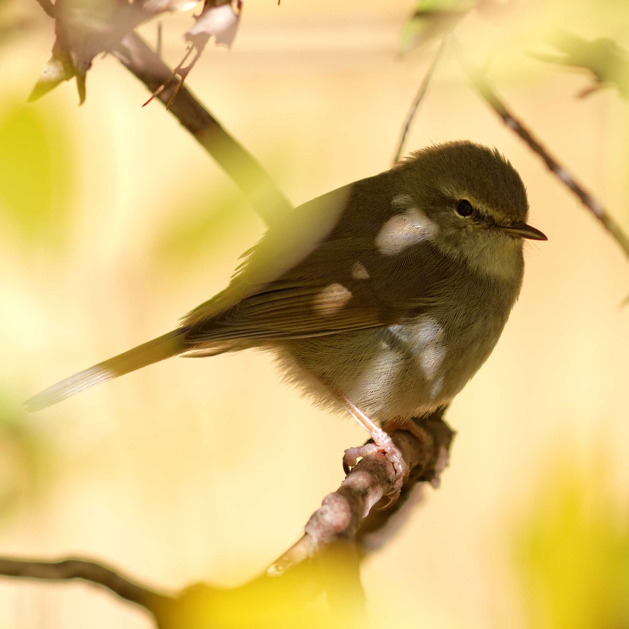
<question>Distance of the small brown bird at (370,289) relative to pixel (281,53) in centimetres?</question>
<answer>7.7</answer>
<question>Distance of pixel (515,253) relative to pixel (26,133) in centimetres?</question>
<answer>15.7</answer>
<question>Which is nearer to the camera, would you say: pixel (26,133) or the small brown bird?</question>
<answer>pixel (26,133)</answer>
